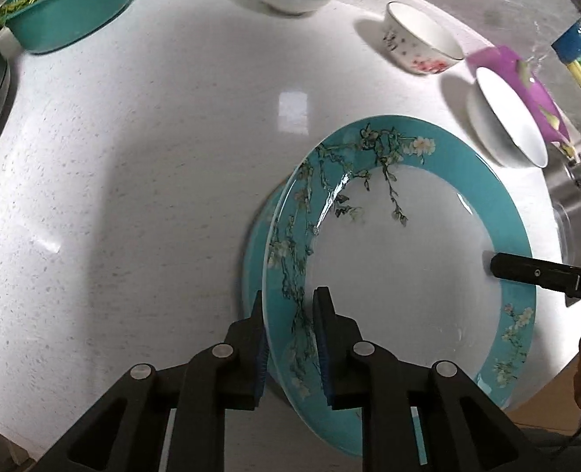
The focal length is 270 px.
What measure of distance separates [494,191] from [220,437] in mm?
243

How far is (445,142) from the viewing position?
0.573 ft

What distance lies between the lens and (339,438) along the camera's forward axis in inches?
3.86

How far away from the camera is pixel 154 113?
203mm

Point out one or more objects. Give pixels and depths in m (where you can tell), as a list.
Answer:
- red-flowered bowl [419,39]: 0.239 m
- large white bowl [507,119]: 0.314 m
- purple dish [520,78]

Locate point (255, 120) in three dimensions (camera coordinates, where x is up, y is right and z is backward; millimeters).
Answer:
(100, -31, -222)

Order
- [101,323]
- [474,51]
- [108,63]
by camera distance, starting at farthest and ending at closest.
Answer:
1. [474,51]
2. [108,63]
3. [101,323]

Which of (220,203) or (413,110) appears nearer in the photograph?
(220,203)

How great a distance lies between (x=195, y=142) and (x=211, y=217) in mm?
67

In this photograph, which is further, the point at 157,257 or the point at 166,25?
the point at 166,25

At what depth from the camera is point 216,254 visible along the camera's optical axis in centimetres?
18.6

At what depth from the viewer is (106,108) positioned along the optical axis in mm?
194

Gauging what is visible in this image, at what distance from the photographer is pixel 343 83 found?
0.266 m

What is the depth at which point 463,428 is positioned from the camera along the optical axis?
1.74 inches

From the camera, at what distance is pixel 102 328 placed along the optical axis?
0.493 feet

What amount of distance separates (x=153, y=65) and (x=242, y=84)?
4.09 inches

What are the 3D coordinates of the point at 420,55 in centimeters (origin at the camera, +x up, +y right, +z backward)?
(22.7, 16.3, -26.0)

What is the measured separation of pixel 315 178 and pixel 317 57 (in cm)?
22.0
